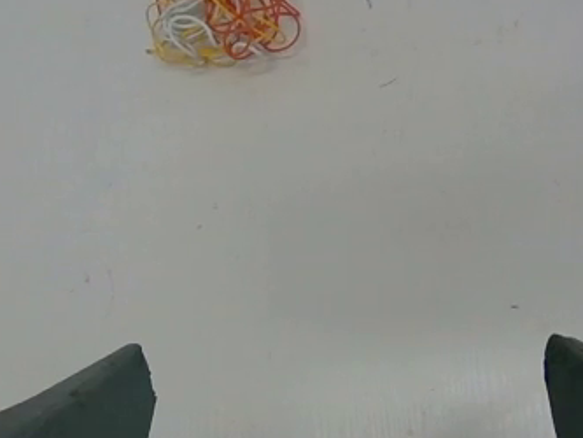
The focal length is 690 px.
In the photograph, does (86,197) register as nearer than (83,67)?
Yes

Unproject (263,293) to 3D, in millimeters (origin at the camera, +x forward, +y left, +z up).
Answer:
(439, 17, -48)

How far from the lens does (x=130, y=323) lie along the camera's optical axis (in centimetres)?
45.4

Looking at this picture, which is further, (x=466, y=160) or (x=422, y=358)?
(x=466, y=160)

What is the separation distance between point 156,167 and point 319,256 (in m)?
0.135

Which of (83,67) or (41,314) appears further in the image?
(83,67)

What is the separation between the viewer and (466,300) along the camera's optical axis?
1.332ft

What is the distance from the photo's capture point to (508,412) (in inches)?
14.91

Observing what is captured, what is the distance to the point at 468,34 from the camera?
1.523ft

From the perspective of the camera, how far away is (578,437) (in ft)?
0.397

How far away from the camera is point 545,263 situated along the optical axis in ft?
1.317

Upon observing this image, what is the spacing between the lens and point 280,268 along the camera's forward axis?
0.441 m

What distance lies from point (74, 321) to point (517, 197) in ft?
0.984

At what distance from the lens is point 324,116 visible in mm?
469

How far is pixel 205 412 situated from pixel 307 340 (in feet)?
0.253

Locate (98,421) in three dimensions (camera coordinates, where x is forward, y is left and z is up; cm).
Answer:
(11.8, 3.3, -3.5)

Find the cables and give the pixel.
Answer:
(221, 2)

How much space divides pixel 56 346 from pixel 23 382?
0.032 meters
